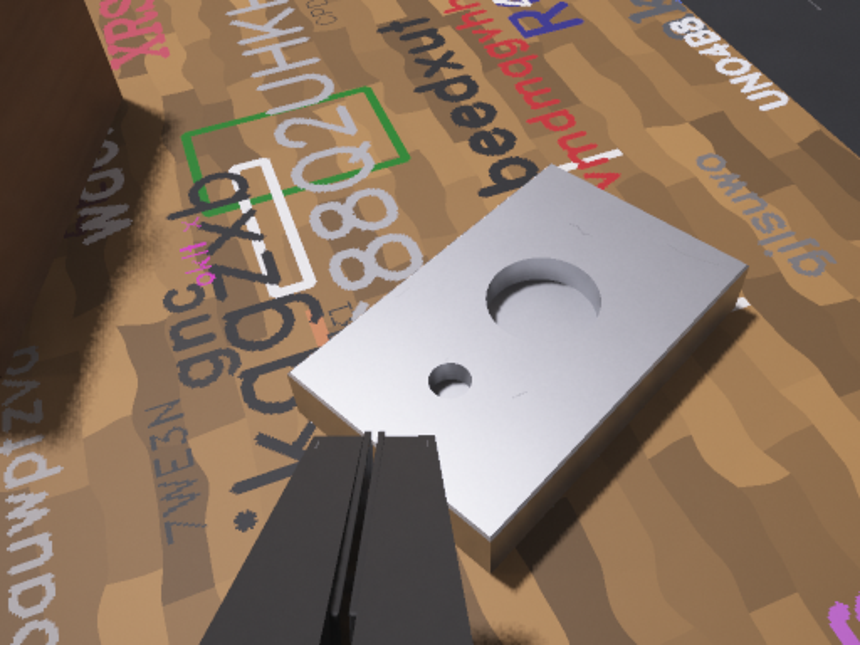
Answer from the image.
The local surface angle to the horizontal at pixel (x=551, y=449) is 0 degrees.
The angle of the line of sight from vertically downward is 40 degrees.
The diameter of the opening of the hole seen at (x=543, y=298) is 2.3 cm.
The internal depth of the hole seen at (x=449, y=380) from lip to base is 0.5 cm.
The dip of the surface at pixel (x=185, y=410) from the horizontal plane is 0 degrees.
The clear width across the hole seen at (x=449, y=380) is 0.8 cm.
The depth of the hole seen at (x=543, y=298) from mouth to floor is 0.7 cm.
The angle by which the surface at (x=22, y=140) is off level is 90 degrees.
